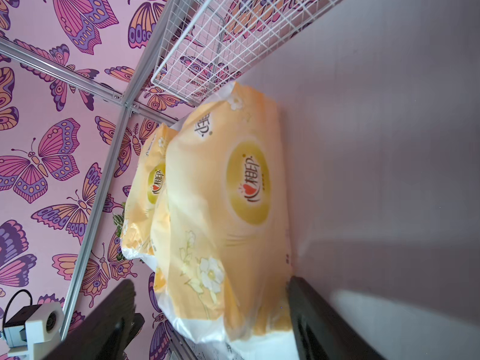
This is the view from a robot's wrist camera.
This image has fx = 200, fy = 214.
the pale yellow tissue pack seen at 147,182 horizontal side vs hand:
Left
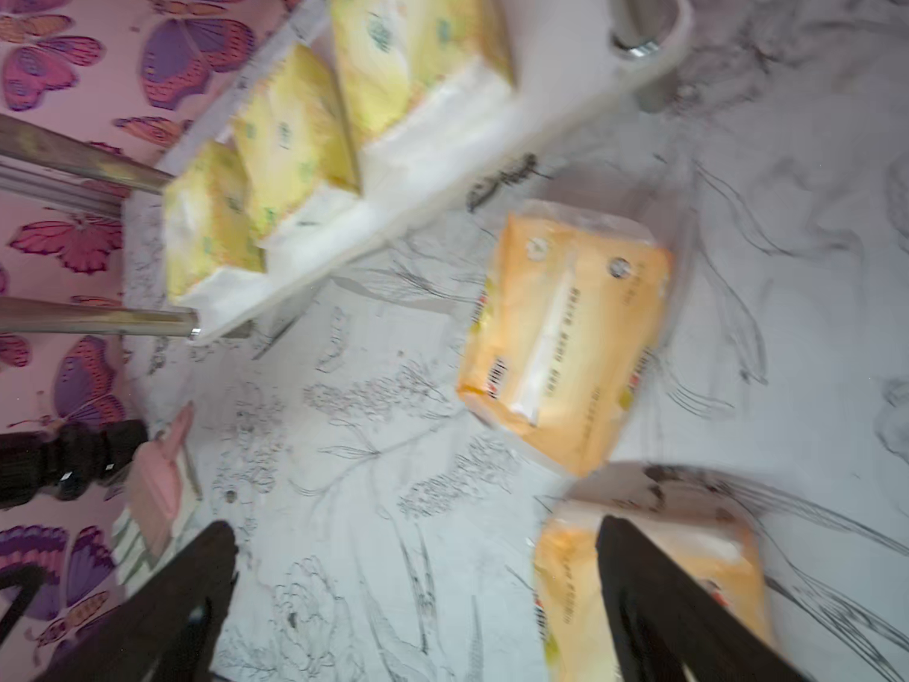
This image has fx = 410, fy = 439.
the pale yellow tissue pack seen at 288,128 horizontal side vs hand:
Left
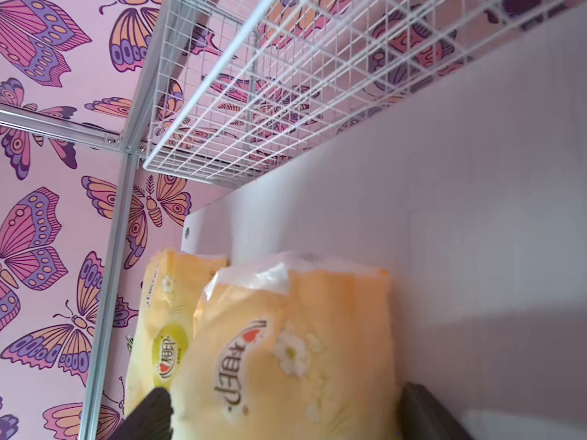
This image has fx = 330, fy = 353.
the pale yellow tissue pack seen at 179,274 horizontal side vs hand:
Left
